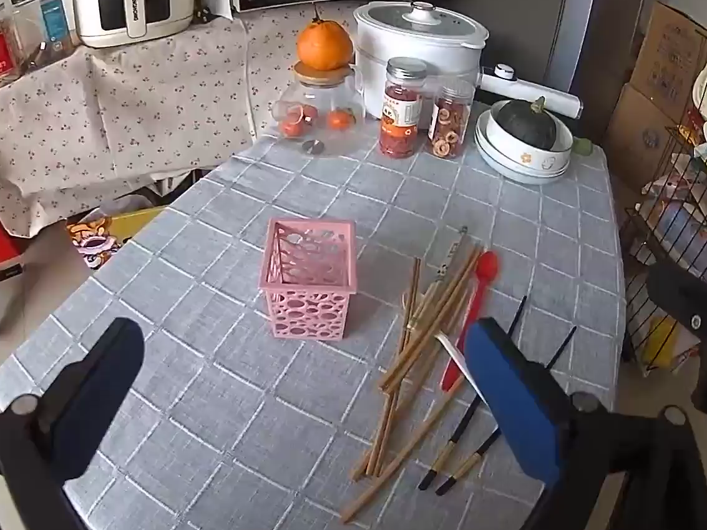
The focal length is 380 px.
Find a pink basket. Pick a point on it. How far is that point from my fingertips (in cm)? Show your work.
Where the fingertips would meet: at (301, 313), depth ≈ 13.1 cm
Pink basket: at (307, 272), depth ≈ 39.4 cm
Ahead = object depth - fingertip depth = 39.4 - 13.1 = 26.3 cm
Right of the fingertips ≈ 0.5 cm
Down from the fingertips ≈ 2.6 cm
Straight-line distance = √(ahead² + right² + down²) = √(26.3² + 0.5² + 2.6²) = 26.4 cm
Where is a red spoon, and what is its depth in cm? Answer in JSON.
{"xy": [487, 266], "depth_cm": 42.1}
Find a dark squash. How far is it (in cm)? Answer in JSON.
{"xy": [529, 123], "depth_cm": 48.6}
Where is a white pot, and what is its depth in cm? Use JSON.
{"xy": [449, 41], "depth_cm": 50.2}
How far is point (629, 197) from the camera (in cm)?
89.3
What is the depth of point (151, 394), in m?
0.319
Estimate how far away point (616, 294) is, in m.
0.377
